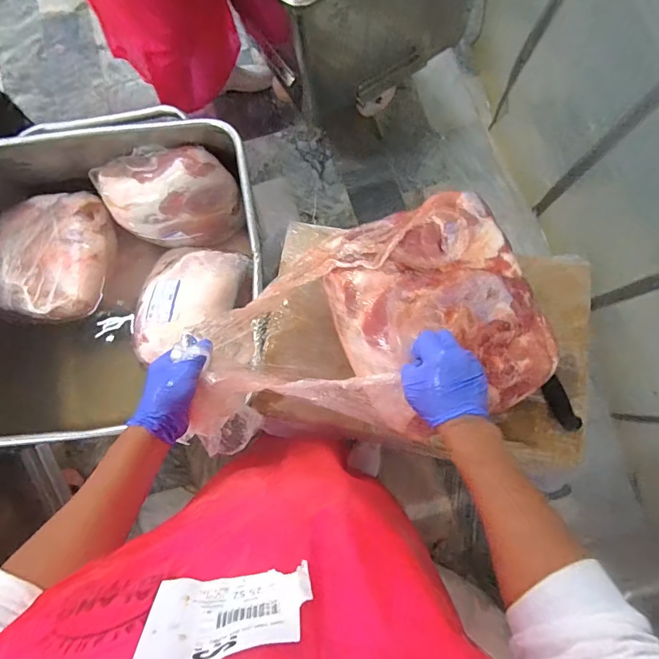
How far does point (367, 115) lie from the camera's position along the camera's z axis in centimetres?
149.5

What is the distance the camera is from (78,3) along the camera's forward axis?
170.3 centimetres

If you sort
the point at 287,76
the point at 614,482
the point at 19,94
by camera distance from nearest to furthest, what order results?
the point at 287,76 → the point at 614,482 → the point at 19,94

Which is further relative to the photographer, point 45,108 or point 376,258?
point 45,108

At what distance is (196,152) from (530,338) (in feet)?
2.706

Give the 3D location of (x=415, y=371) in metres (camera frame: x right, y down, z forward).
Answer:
(0.109, 0.053, 0.530)

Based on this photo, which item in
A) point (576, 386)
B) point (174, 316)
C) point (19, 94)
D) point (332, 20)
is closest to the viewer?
point (576, 386)

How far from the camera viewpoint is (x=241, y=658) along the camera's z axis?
197 mm

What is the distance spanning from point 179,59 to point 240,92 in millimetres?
365

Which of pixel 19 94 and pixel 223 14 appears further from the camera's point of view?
pixel 19 94

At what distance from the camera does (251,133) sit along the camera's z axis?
63.65 inches

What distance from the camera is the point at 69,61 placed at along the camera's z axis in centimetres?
172.0

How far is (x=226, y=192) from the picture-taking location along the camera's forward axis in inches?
40.79

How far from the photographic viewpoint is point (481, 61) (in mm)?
1954

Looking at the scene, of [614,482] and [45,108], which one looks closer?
[614,482]

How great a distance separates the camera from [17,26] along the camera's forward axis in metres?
1.680

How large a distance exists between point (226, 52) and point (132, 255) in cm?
81.4

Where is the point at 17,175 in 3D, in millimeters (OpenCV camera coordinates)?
(-745, -367, 1005)

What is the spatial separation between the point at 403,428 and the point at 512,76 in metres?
1.347

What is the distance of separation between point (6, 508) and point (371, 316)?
120.3 centimetres

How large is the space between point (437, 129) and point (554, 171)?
462 mm

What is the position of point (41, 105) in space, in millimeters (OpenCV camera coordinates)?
(-1122, -871, 1639)

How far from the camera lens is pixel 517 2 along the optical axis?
5.606 feet
